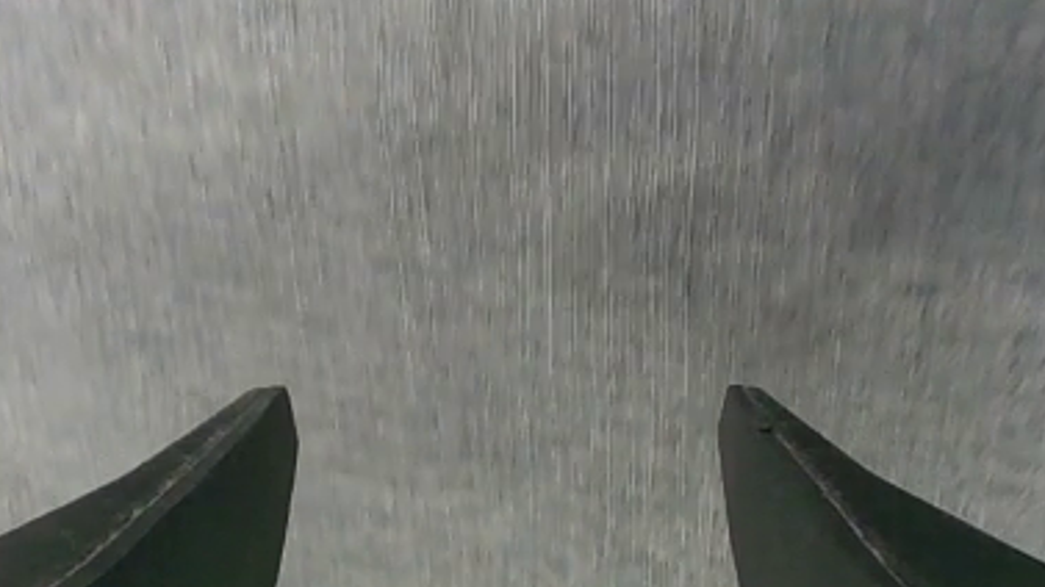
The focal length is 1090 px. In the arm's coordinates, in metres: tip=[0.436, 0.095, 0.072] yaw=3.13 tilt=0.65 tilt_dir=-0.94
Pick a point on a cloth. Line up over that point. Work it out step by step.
Cloth: at (514, 26)
Where the gripper would land: (637, 282)
Offset right in the image ≈ -0.023 m
Offset up in the image ≈ 0.044 m
Image right, in the arm's axes = (cos(yaw), sin(yaw)) = (cos(3.13), sin(3.13)) = (-1.000, 0.012)
Image up, in the arm's axes = (-sin(yaw), cos(yaw)) = (-0.012, -1.000)
Move = offset right × image right + offset up × image up = -0.023 × (-1.000, 0.012) + 0.044 × (-0.012, -1.000) = (0.022, -0.044) m
Target = tip + move = (0.436, 0.095) + (0.022, -0.044) = (0.458, 0.051) m
Length of the move = √(0.022² + (-0.044)²) = 0.049 m
Lined up before moving (within 0.02 m)? 0.049 ≥ 0.02, so no
